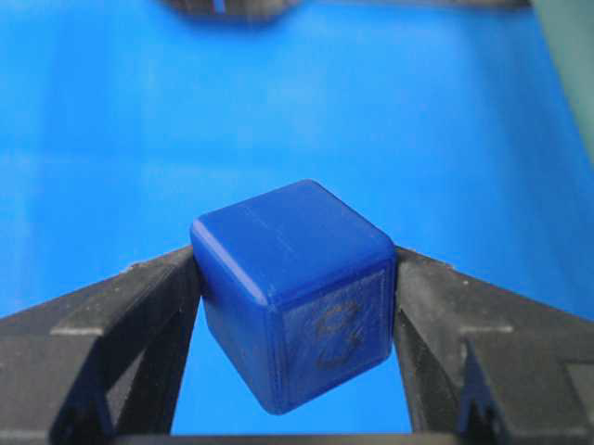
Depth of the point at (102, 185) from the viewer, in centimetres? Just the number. 50.4
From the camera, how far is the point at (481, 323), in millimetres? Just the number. 92
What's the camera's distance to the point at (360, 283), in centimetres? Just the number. 13.3
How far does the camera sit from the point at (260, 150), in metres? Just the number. 0.546
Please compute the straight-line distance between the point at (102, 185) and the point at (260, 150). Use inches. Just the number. 5.5
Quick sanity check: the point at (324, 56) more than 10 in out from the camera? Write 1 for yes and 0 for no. 1
